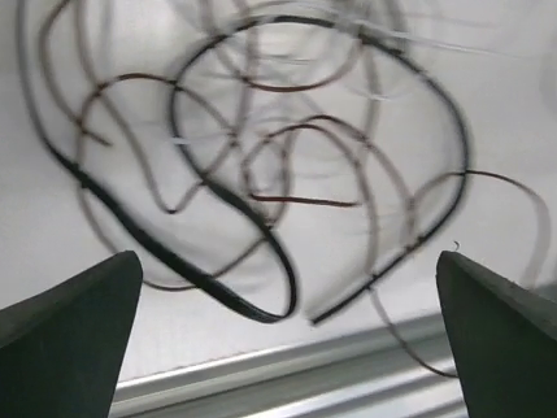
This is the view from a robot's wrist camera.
is the point at x=204, y=265 nearer to camera compared to the point at x=262, y=403
yes
The point at x=131, y=217 and the point at x=538, y=107: which of them is farther from the lens?
the point at x=538, y=107
Tell me the distance between the point at x=290, y=261 and the point at x=204, y=265.
4.2 cm
The point at x=290, y=261 — depth?
24.6 cm
What's the z-distance of the point at x=317, y=75 from the camera?
21.9 cm
